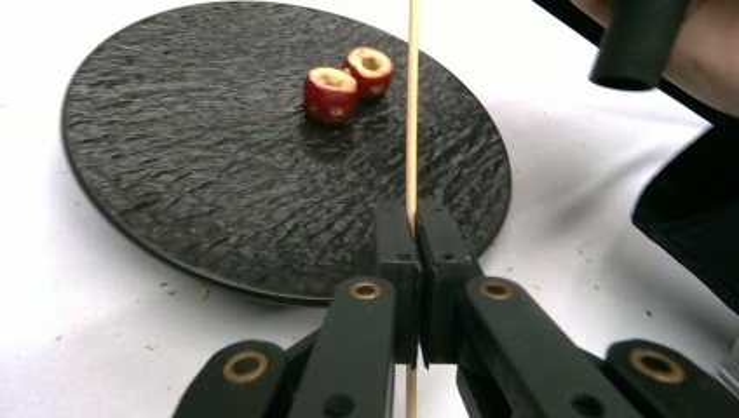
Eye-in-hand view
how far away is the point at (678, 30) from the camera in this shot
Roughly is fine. The camera is 13 cm from the point at (678, 30).
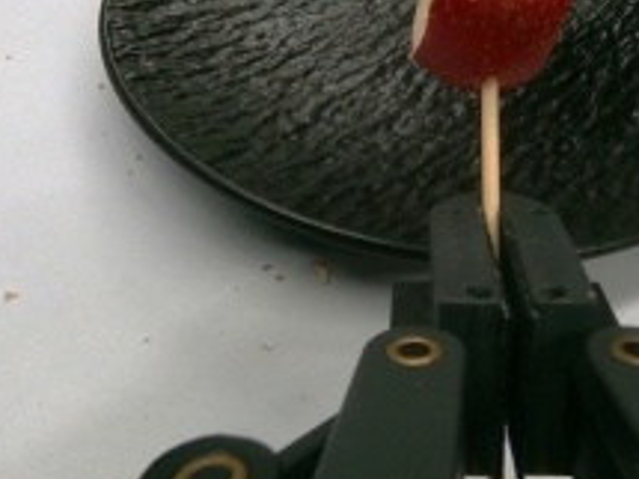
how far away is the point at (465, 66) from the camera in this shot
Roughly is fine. The camera is 11 cm from the point at (465, 66).
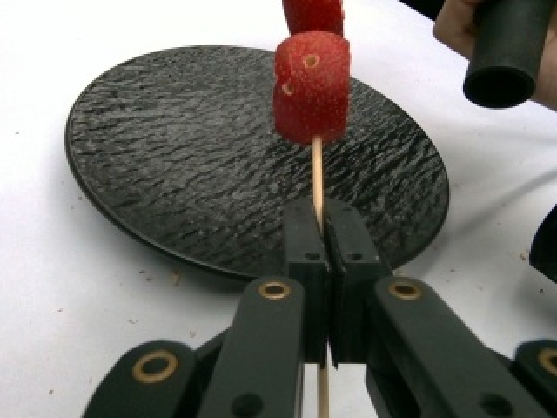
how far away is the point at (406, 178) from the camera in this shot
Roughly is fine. The camera is 22 cm from the point at (406, 178).
